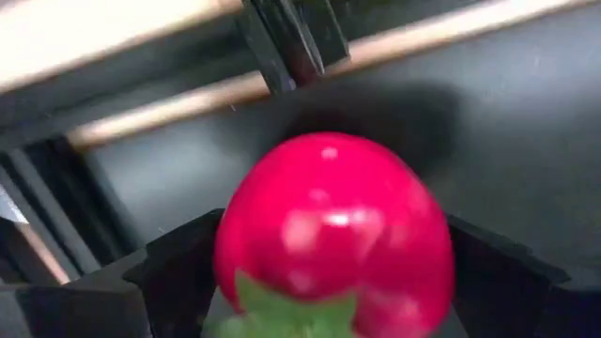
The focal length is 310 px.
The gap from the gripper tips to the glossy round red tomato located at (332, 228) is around 0.041 meters.
